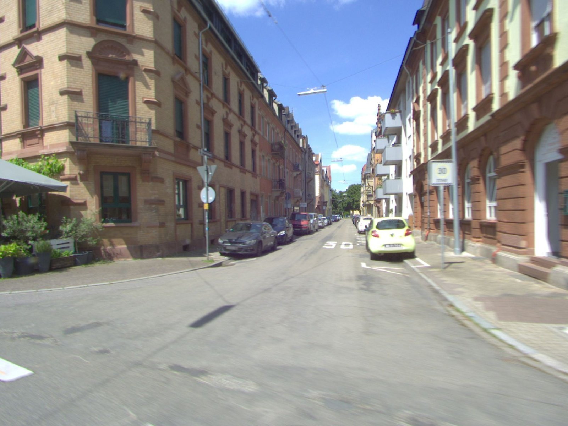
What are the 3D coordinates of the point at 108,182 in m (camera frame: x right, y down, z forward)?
(-6.72, -1.11, 13.63)

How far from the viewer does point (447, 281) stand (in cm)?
821

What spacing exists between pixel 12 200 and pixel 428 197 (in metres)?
19.7

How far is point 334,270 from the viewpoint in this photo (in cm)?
1011

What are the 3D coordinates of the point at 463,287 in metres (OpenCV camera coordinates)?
(3.86, 1.55, 7.37)

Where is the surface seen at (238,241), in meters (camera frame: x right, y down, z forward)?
(-1.83, 1.12, 14.27)

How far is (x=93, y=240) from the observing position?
1241cm

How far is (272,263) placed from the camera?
12.2 metres

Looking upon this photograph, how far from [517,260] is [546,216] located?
1.22 metres

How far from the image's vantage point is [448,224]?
16424mm

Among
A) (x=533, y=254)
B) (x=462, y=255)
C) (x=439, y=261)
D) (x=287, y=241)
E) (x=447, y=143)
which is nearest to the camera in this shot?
(x=533, y=254)

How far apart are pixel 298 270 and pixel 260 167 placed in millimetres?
20245

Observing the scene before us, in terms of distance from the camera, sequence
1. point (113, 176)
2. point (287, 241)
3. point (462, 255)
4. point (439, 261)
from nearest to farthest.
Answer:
point (439, 261)
point (462, 255)
point (113, 176)
point (287, 241)

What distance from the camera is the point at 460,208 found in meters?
14.4

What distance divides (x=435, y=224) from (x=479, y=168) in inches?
282

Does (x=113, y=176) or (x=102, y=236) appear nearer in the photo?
(x=102, y=236)

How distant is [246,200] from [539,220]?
19409mm

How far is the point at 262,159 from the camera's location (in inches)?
1230

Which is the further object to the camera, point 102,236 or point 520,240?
point 102,236

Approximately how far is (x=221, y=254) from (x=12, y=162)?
27.7 feet

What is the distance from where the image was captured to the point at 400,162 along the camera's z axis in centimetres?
3028

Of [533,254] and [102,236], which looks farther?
[102,236]

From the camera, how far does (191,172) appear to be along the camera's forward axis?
16.6m
